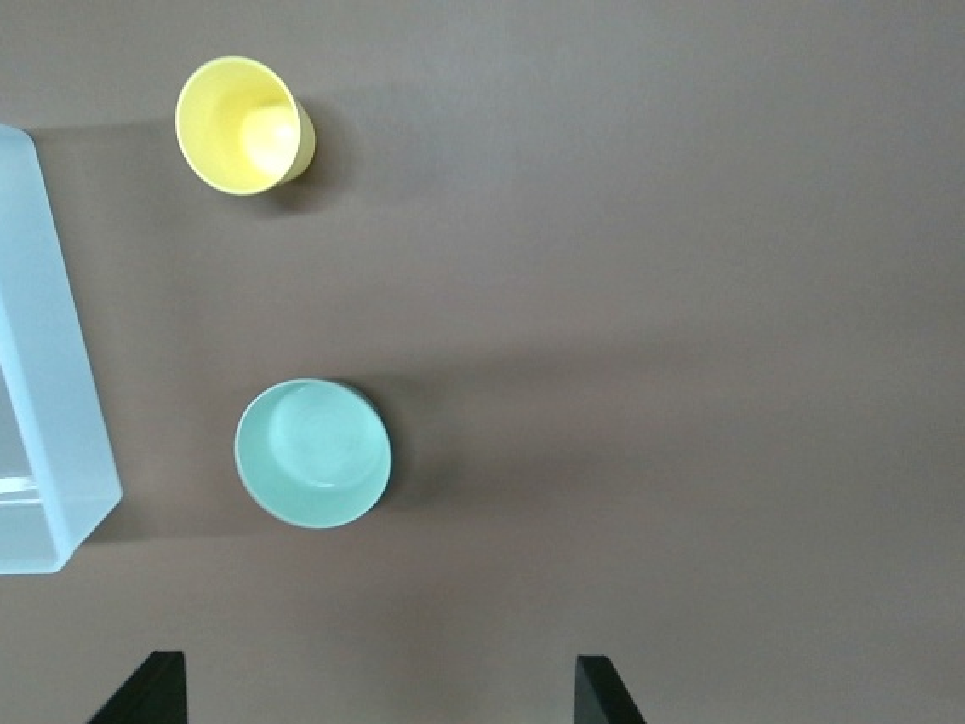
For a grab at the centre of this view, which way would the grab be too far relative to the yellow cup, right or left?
Right.

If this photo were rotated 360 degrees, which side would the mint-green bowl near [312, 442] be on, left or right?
Left.

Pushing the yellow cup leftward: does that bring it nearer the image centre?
No.

